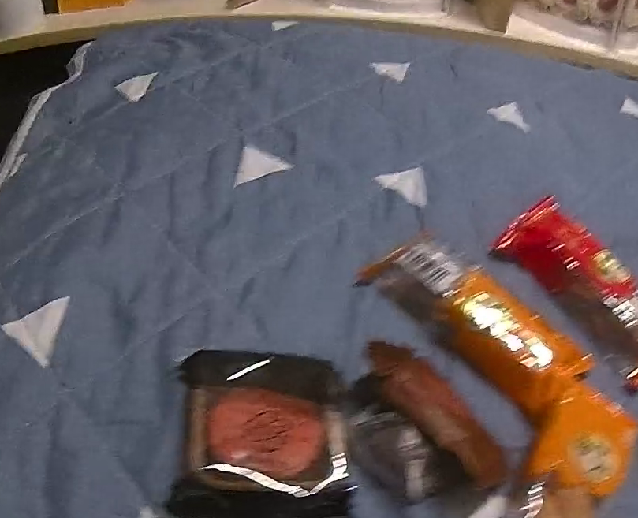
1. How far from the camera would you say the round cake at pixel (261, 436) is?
23.7 centimetres
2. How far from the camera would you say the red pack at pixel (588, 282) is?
33.0 centimetres
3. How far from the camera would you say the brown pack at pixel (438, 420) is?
24.7 centimetres
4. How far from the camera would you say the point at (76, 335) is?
28.7 centimetres
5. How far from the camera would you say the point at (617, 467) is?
24.0 centimetres
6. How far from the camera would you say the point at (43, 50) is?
61.0 centimetres
